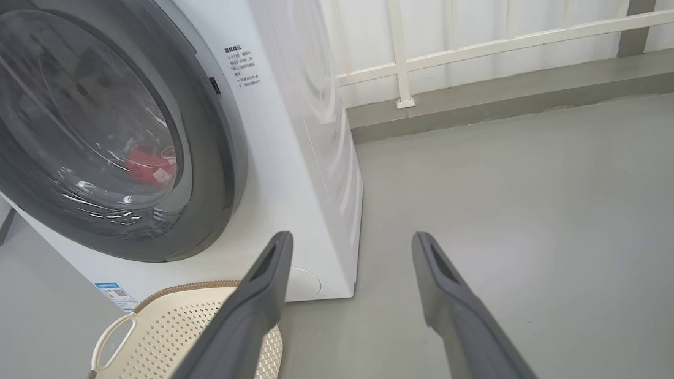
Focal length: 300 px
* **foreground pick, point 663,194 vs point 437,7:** point 663,194
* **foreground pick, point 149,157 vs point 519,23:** point 149,157
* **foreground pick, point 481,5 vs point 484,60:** point 481,5
